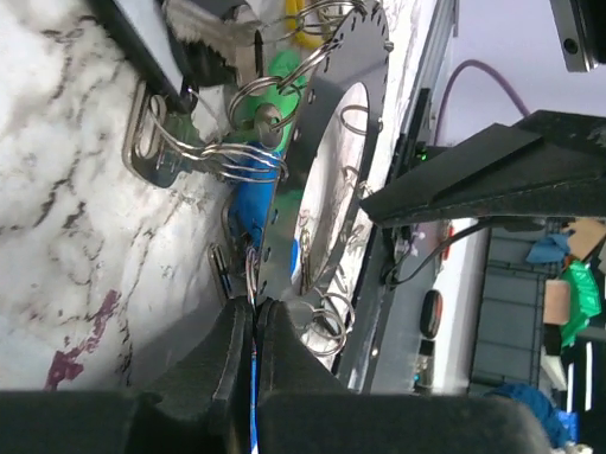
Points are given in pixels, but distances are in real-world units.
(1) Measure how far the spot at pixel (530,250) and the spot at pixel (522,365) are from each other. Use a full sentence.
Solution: The distance separating the spot at pixel (530,250) and the spot at pixel (522,365) is roughly 0.65 m.
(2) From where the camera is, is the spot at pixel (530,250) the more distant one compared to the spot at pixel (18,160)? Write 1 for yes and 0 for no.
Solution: 1
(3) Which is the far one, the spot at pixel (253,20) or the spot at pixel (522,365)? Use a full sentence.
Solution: Seen from the camera, of the spot at pixel (253,20) and the spot at pixel (522,365) the further one is the spot at pixel (522,365).
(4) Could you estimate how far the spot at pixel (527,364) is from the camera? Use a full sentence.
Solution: By my estimate, the spot at pixel (527,364) is 2.24 m from the camera.
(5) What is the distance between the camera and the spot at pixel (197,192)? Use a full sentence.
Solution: Relative to the camera, the spot at pixel (197,192) sits at a depth of 0.13 m.
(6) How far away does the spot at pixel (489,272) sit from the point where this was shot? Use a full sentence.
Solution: Seen from the camera, the spot at pixel (489,272) lies at a depth of 2.52 m.
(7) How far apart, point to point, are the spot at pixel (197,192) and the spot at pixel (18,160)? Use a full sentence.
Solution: Measured point to point, the spot at pixel (197,192) and the spot at pixel (18,160) are 0.06 m apart.
